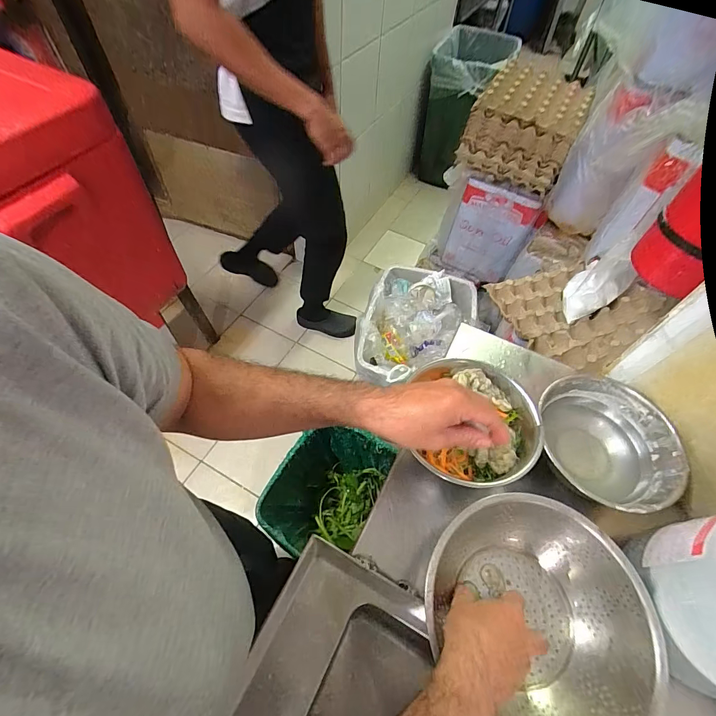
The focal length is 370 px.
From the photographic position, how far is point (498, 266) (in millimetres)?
1268

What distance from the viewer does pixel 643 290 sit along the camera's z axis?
0.755 meters

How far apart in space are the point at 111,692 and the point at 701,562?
436 millimetres

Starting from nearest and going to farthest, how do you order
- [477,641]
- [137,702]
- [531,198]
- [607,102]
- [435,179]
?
[137,702] < [477,641] < [607,102] < [531,198] < [435,179]

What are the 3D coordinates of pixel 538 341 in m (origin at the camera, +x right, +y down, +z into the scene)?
(0.358, -0.032, 0.735)

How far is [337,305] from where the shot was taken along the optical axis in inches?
63.71

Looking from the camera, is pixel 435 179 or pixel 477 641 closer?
pixel 477 641

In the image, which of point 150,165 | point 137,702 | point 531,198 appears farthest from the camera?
point 150,165

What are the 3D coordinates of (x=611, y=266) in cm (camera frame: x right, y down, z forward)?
(48.3, -17.5, 70.6)

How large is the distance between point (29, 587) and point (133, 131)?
1.941 meters

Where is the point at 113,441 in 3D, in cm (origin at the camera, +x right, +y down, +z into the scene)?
(-12.9, 4.4, 19.6)

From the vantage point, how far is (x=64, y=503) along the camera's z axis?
165 millimetres

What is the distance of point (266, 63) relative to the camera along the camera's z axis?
724mm

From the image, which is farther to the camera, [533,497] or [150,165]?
[150,165]

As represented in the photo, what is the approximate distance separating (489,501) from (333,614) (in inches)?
8.27

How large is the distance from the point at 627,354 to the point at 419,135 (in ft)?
6.606

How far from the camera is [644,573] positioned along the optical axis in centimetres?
37.1

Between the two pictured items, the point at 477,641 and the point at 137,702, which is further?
the point at 477,641

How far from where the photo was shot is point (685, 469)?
0.428 meters

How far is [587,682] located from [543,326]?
0.568m

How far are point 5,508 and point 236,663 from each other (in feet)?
0.830

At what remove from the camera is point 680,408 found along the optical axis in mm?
452

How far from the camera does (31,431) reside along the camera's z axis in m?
0.158
